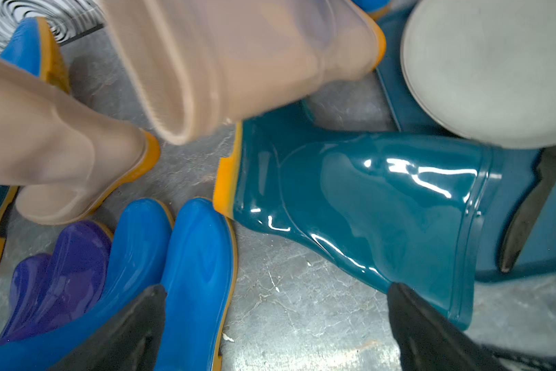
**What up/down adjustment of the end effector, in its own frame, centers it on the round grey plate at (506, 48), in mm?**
81 mm up.

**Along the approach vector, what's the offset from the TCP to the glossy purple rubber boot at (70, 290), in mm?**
132 mm.

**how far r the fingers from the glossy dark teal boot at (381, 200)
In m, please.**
0.178 m.

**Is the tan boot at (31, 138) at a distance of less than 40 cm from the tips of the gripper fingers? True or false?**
True.

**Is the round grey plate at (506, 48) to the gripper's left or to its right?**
Right.

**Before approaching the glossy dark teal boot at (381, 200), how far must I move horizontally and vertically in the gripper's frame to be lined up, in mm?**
106 mm to the right, 49 mm down.

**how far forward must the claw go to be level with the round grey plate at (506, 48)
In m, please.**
0.224 m.

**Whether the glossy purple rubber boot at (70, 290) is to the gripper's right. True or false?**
False.

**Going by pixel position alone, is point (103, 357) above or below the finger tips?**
Below.

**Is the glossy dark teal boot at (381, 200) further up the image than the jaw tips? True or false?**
True.

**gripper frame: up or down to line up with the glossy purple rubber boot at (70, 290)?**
Down.

